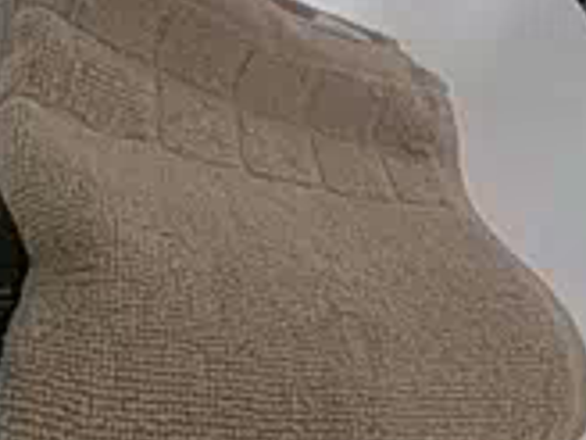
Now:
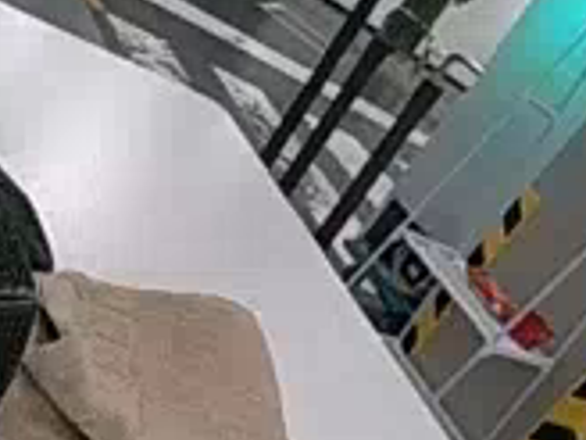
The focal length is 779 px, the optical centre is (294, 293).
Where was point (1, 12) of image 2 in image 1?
out of view
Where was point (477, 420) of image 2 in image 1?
out of view
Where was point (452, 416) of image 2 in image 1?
out of view
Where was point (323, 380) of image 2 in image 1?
out of view
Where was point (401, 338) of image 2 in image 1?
out of view
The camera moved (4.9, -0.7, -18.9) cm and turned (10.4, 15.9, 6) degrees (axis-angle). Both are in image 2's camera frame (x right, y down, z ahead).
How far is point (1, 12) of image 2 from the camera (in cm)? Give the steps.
In image 1: out of view, so can't triangulate
Estimated depth ≈ 87.8 cm
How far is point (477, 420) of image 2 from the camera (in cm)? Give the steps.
In image 1: out of view, so can't triangulate
Estimated depth ≈ 247.1 cm
